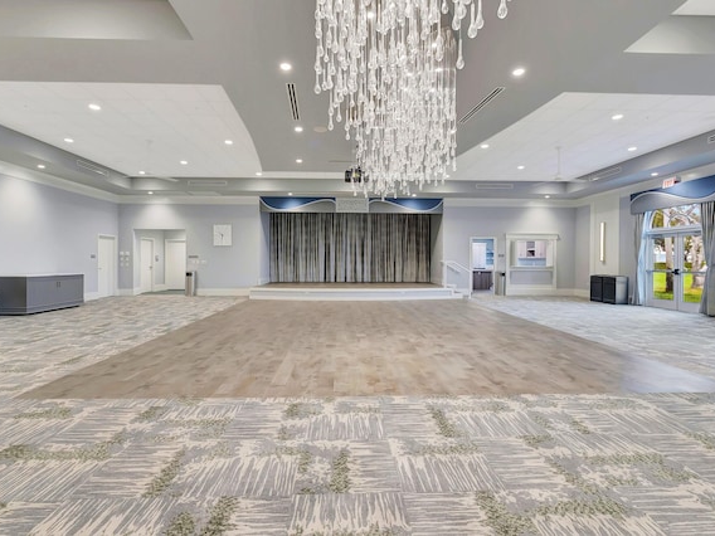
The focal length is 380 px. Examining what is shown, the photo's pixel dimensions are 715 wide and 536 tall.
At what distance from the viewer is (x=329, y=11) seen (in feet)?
9.91

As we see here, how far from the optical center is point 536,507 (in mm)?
1885

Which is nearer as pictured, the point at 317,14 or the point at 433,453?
the point at 433,453

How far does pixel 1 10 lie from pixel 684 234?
13.2 m

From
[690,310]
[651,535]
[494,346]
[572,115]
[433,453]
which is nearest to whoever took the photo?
[651,535]

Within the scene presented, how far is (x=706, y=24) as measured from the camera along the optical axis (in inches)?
155

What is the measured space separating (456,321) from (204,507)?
6.21 metres

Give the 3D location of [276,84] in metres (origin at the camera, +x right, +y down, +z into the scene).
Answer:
(-1.00, -2.25, 4.71)

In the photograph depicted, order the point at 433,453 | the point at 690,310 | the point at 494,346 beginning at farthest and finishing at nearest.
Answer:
the point at 690,310
the point at 494,346
the point at 433,453

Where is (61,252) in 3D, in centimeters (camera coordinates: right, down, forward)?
(-793, -42, 1023)

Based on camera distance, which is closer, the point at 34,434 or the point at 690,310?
the point at 34,434

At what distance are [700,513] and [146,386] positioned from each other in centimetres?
402

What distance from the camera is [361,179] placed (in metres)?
8.27

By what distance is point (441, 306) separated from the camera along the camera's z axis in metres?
9.87

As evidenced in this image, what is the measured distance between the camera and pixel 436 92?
15.5 ft

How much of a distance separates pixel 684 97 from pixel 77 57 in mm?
7899

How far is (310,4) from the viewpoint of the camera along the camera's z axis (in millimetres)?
3286

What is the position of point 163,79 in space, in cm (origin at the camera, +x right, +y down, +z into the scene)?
(-237, -230, 468)

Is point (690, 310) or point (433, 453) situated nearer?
point (433, 453)

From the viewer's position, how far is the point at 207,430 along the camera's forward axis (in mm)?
2683

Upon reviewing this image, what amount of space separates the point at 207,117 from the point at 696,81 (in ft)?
22.6

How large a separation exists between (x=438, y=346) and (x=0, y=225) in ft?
31.8

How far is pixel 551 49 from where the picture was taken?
3845 mm
